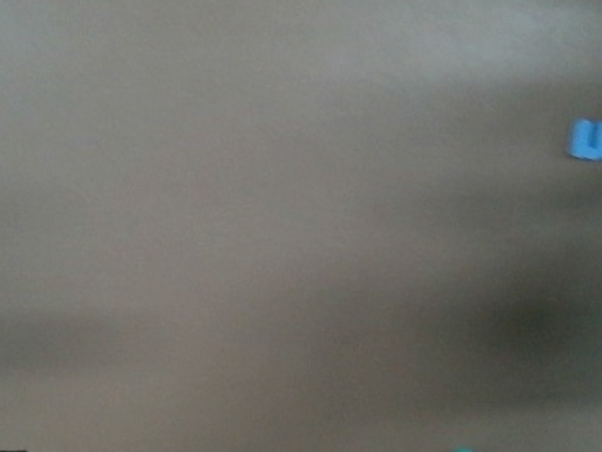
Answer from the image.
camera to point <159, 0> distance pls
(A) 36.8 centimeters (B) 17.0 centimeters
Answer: A
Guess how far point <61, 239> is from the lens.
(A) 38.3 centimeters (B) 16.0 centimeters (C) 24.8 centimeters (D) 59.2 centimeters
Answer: A
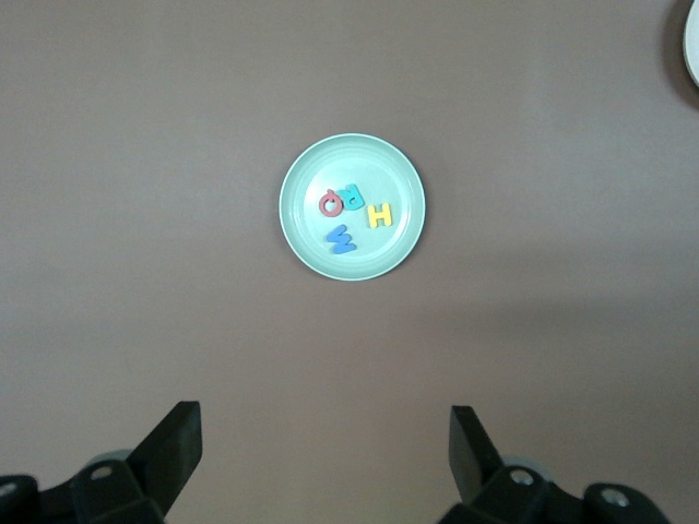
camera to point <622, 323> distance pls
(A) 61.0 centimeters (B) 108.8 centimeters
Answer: A
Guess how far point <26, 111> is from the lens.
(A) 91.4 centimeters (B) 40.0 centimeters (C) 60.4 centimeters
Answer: C
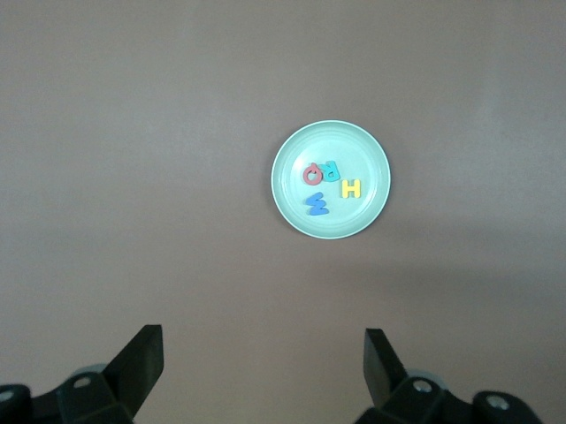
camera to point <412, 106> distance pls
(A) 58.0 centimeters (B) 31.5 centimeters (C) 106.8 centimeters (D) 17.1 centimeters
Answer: A
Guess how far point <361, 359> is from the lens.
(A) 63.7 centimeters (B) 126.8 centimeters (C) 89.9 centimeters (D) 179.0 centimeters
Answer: A
